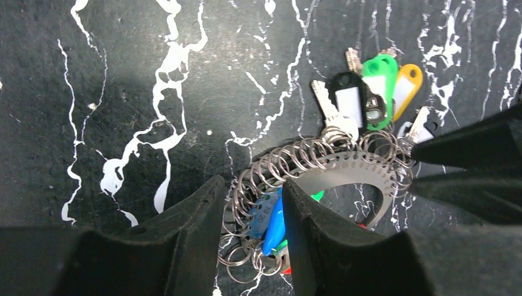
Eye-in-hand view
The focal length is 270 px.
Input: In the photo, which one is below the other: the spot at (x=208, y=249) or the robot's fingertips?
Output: The spot at (x=208, y=249)
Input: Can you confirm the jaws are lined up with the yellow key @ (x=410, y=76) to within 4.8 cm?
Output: Nope
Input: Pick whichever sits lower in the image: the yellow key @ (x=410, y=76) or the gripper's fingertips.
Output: The gripper's fingertips
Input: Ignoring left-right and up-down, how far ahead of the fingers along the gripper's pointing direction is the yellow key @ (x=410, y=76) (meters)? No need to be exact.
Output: 0.09 m
